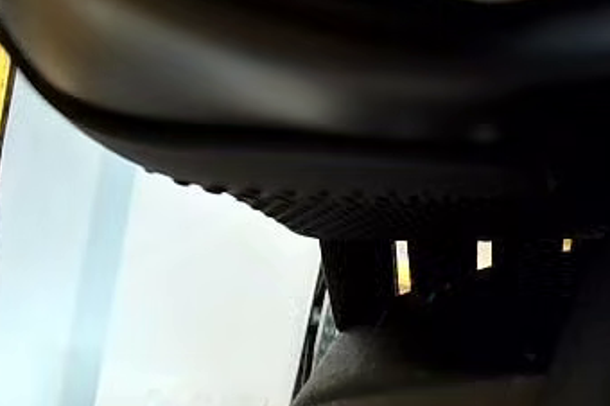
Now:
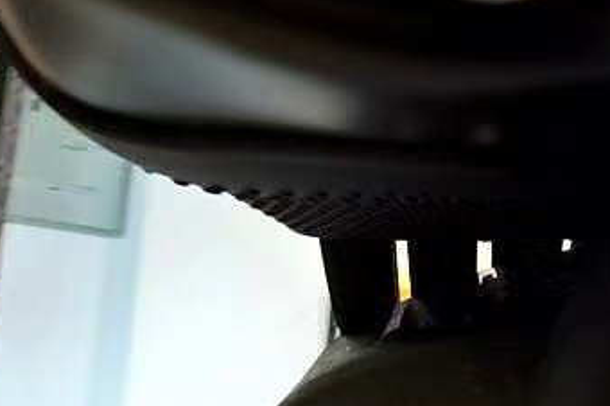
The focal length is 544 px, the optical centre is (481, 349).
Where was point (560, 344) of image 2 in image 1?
on the gripper
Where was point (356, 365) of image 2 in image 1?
on the gripper
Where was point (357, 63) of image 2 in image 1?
on the gripper
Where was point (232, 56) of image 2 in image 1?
on the gripper
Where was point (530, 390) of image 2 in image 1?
on the gripper
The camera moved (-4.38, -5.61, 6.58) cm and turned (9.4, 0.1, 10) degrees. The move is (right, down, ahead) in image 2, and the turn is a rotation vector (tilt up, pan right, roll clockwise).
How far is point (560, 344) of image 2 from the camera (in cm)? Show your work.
In image 1: it moves with the camera, so can't triangulate
Depth by eye: about 6.8 cm
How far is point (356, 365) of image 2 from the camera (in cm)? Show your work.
In image 1: it moves with the camera, so can't triangulate
Depth by eye: about 10.1 cm
